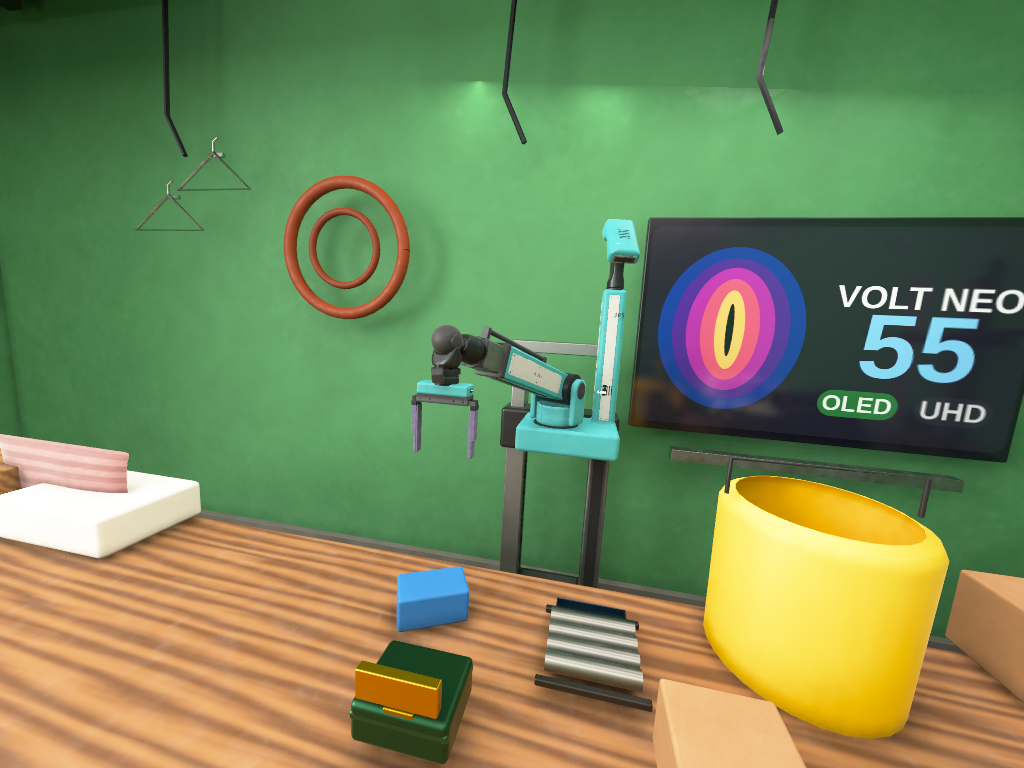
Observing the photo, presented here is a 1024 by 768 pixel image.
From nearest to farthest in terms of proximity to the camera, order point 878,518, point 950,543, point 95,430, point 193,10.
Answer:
point 878,518 → point 950,543 → point 193,10 → point 95,430

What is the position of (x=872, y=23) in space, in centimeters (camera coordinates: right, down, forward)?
(144.3, -144.3, 152.7)

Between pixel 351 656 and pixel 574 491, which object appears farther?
pixel 574 491

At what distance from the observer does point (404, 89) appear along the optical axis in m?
1.924

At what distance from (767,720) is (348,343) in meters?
2.198

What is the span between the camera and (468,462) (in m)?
2.119

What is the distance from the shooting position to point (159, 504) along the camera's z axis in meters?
1.155

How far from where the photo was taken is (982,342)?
1505 mm

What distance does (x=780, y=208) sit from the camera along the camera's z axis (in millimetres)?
1671

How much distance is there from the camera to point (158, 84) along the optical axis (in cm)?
219.5

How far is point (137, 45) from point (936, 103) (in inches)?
156.95

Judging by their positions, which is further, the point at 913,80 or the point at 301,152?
the point at 301,152

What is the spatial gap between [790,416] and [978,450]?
701mm

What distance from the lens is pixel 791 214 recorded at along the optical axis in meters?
1.666

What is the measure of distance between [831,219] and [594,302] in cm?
98.8

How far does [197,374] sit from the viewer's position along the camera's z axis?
2.407 meters

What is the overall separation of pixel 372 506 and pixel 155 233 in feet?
6.995

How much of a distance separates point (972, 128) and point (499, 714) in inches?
101.44

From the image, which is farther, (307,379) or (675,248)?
(307,379)

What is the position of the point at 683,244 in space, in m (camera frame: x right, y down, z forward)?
(0.751, -0.611, 1.670)

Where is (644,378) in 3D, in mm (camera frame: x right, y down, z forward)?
(617, -26, 1775)

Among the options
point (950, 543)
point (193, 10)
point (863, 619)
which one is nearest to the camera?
point (863, 619)

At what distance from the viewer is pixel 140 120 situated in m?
2.249
